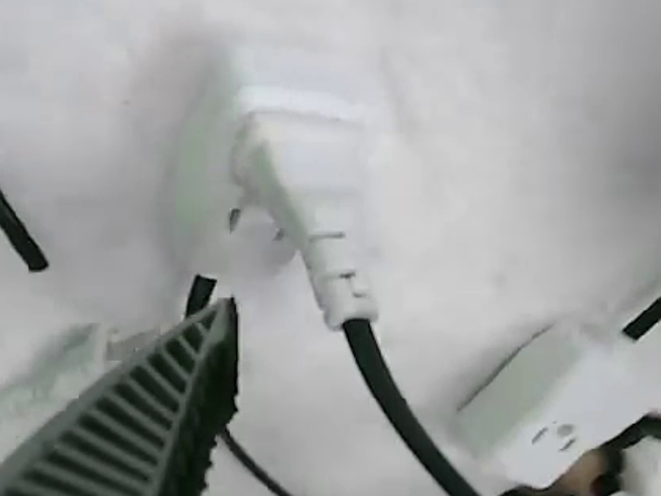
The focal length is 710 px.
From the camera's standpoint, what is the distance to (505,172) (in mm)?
176

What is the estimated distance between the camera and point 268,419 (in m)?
0.22

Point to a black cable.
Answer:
[408,425]

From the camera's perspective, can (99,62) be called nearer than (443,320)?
Yes

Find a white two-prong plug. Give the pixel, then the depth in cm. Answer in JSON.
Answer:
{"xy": [302, 188], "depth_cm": 12.5}

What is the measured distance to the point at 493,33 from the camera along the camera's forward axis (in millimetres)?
150

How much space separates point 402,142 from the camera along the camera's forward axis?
6.44 inches

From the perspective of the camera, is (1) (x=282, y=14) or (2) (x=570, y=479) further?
(2) (x=570, y=479)

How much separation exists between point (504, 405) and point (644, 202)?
0.239 feet

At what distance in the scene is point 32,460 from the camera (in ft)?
0.28

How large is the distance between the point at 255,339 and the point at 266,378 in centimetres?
1.8

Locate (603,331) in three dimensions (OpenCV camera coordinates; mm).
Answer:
(79, 24, 219)

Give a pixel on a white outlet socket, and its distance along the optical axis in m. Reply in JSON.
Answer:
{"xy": [197, 158], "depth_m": 0.152}

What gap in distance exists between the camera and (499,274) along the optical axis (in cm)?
19.9

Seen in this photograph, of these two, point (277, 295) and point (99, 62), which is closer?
point (99, 62)

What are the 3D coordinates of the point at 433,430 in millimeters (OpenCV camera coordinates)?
(33, 59, 242)

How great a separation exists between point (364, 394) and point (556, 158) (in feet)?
0.30

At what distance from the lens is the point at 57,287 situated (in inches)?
6.73

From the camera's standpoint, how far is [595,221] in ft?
0.63

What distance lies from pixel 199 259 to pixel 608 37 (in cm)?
10.4
